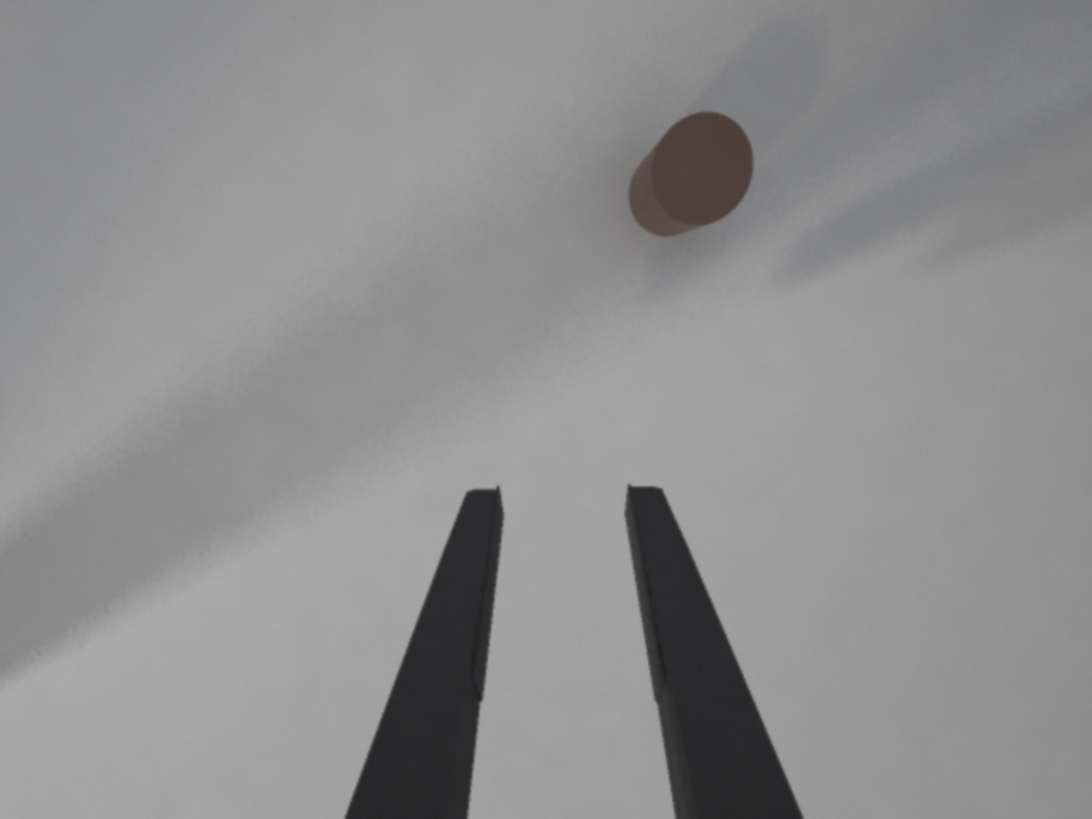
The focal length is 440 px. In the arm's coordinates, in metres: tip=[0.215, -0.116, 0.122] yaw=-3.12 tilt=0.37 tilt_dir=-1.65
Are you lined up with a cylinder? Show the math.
Cylinder: pixel (691, 174)
Where the gripper would land: (556, 432)
Gap right in the picture ≈ 0.033 m
Gap up in the picture ≈ 0.072 m
Picture right, in the arm's axes = (cos(yaw), sin(yaw)) = (cos(-3.12), sin(-3.12)) = (-1.000, -0.022)
Picture up, in the arm's axes = (-sin(yaw), cos(yaw)) = (0.022, -1.000)
Move = gap right × picture right + gap up × picture up = 0.033 × (-1.000, -0.022) + 0.072 × (0.022, -1.000) = (-0.031, -0.073) m
Target = tip + move = (0.215, -0.116) + (-0.031, -0.073) = (0.184, -0.189) m
Distance to move = √((-0.031)² + (-0.073)²) = 0.079 m
Lined up (within 0.02 m)? 0.079 ≥ 0.02, so no
